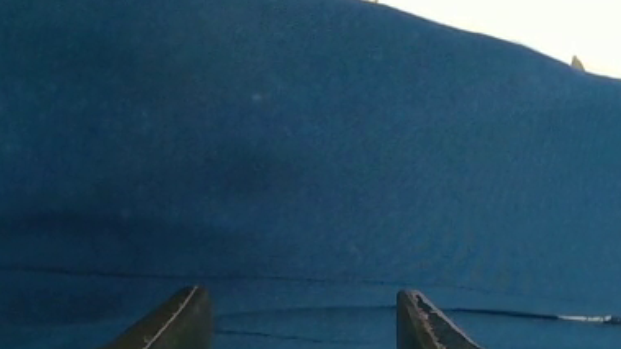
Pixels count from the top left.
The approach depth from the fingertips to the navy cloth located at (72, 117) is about 3.3 centimeters.
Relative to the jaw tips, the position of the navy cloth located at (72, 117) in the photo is higher.
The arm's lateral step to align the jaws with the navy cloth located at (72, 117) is 5.4 centimeters left.
